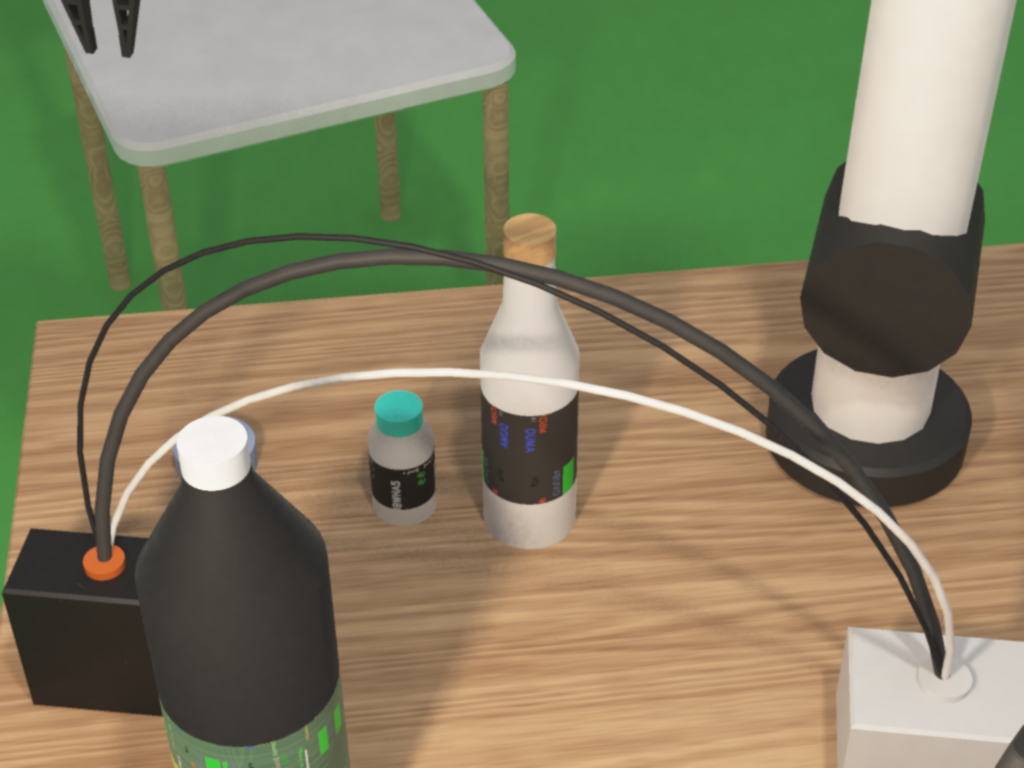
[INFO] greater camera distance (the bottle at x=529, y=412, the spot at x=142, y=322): The spot at x=142, y=322
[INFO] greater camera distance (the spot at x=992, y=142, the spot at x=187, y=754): The spot at x=992, y=142
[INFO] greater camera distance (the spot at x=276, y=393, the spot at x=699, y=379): The spot at x=699, y=379
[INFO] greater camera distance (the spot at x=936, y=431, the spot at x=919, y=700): The spot at x=936, y=431
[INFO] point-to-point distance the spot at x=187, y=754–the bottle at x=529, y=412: 313mm
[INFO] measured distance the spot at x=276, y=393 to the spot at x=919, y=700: 384mm
